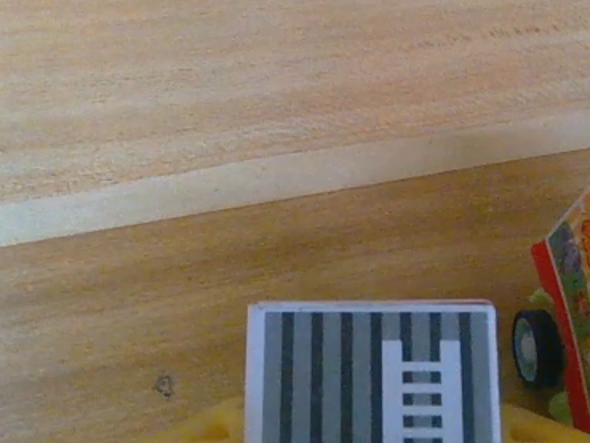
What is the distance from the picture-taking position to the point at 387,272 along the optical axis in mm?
117

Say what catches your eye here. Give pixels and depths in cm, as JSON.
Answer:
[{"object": "striped block toy", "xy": [373, 434], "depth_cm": 6.3}]

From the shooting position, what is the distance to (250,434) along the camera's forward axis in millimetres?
65

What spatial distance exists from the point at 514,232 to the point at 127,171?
0.251ft

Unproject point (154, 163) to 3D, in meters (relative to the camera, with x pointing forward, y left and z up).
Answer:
(0.127, 0.027, 0.011)

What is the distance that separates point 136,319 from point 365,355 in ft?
0.19

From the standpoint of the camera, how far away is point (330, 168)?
0.417ft

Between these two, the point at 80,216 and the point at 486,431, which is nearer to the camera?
the point at 486,431

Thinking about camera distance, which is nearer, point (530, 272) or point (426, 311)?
point (426, 311)

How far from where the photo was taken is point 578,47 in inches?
5.62

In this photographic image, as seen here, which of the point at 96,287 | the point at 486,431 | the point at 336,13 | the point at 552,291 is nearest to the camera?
the point at 486,431

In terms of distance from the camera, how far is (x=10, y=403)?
0.11 metres

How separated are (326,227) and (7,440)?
0.06 meters

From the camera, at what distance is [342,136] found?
0.428ft

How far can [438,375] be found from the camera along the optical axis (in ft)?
0.21

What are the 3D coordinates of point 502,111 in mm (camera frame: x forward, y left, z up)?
(134, -45, 24)

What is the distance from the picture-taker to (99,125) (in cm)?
13.1
